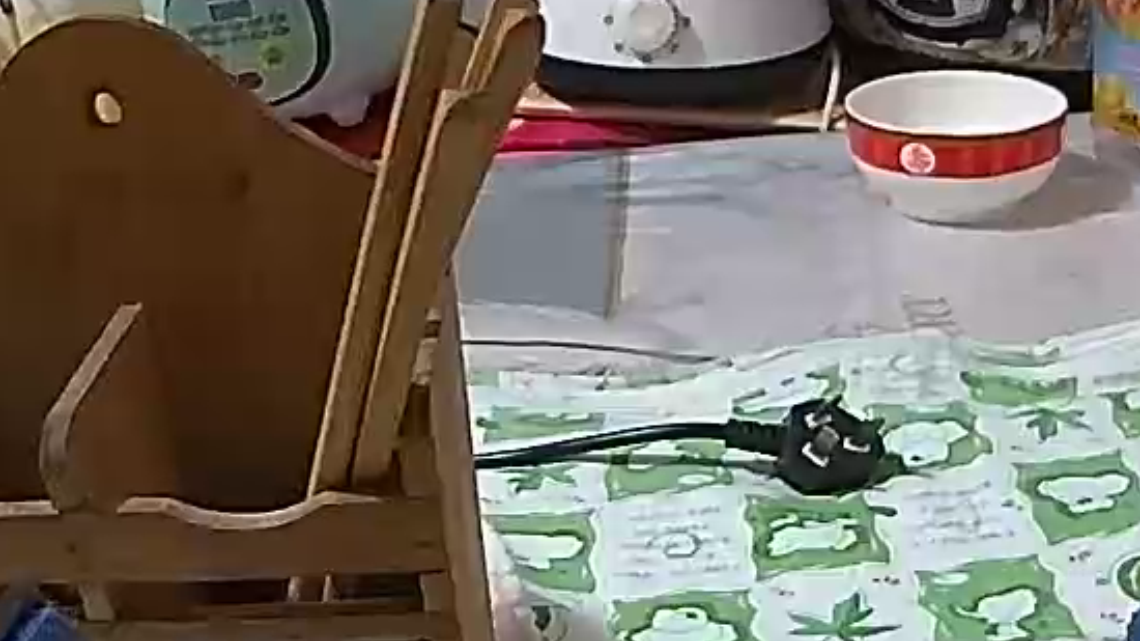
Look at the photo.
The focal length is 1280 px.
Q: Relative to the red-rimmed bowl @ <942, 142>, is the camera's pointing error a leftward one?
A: Yes
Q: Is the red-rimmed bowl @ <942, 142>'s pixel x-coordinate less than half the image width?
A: No
